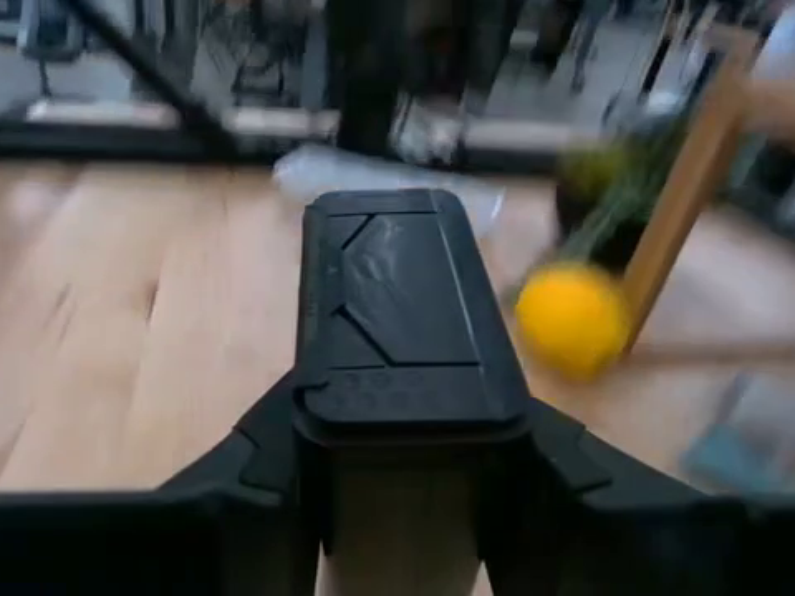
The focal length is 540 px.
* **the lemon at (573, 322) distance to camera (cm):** 28.4
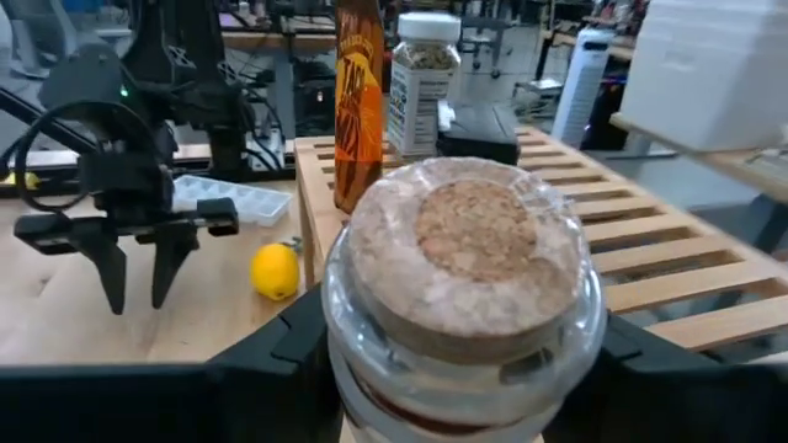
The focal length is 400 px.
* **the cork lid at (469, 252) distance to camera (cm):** 5.7
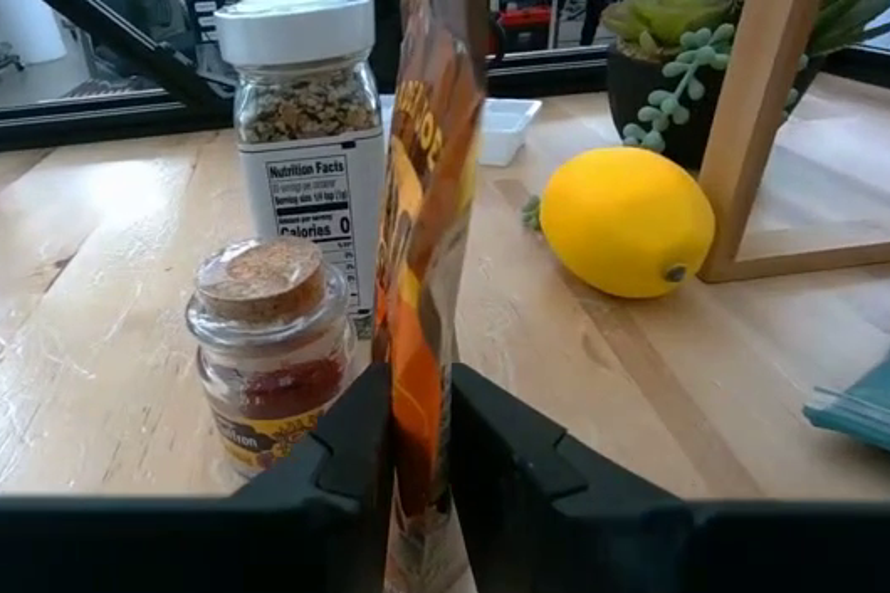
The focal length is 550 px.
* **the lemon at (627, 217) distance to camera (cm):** 17.9
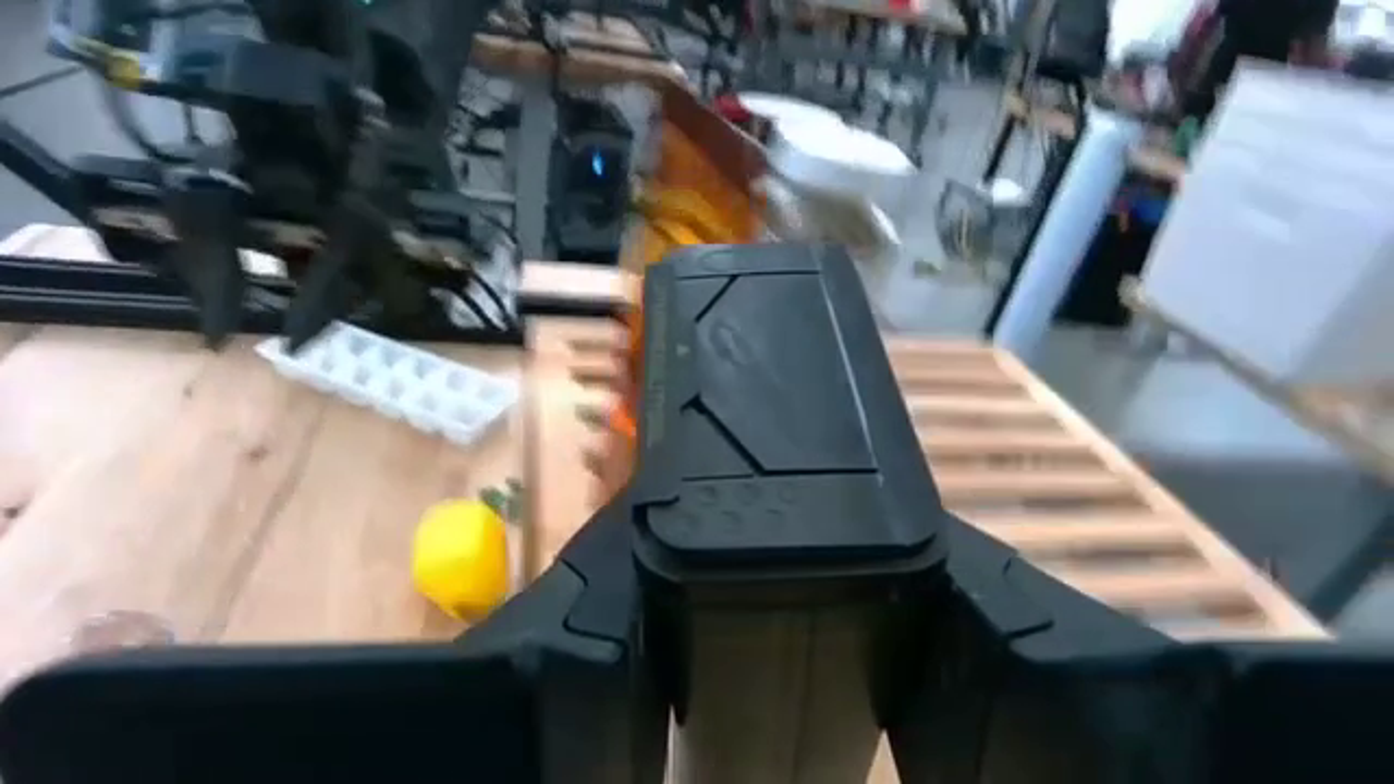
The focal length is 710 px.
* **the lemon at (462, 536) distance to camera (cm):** 36.6
